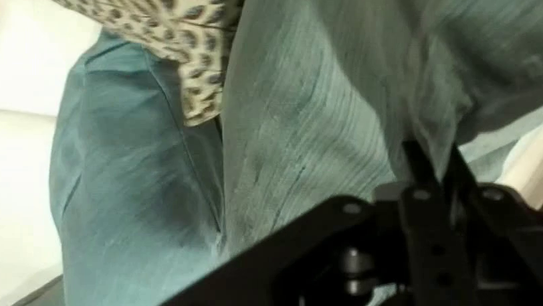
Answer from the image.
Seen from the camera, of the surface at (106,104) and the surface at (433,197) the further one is the surface at (106,104).
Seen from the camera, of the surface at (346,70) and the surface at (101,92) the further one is the surface at (101,92).
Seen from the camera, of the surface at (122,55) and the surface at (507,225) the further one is the surface at (122,55).
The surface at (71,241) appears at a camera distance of sixty-eight centimetres.
